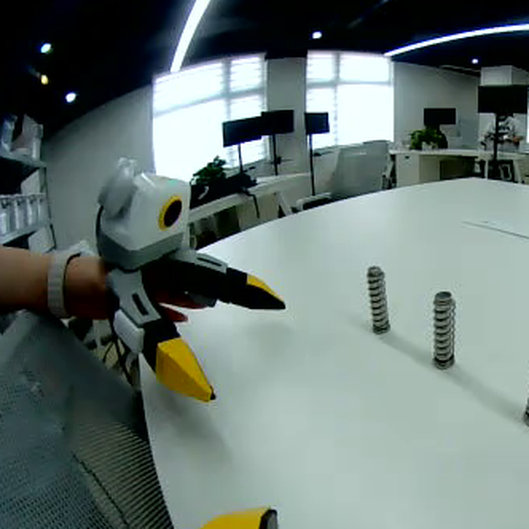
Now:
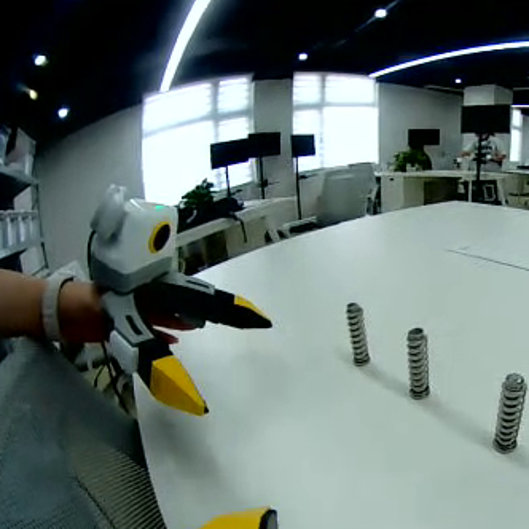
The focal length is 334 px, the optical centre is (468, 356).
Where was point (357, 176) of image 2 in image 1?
[372, 153]
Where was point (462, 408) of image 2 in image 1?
[489, 379]
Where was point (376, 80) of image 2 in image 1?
[391, 59]
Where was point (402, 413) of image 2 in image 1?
[423, 384]
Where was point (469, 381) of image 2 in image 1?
[494, 352]
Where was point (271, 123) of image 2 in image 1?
[284, 101]
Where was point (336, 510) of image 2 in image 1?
[352, 486]
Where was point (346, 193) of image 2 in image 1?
[361, 170]
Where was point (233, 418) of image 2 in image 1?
[242, 387]
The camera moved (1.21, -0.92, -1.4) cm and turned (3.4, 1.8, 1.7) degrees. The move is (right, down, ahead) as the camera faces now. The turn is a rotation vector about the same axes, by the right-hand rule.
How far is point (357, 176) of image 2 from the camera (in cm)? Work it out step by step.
In image 1: (372, 153)
Lens distortion: too large to triangulate
Estimated depth ≈ 240.2 cm
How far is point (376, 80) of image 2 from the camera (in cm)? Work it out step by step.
In image 1: (391, 59)
Lens distortion: too large to triangulate
Estimated depth ≈ 401.5 cm
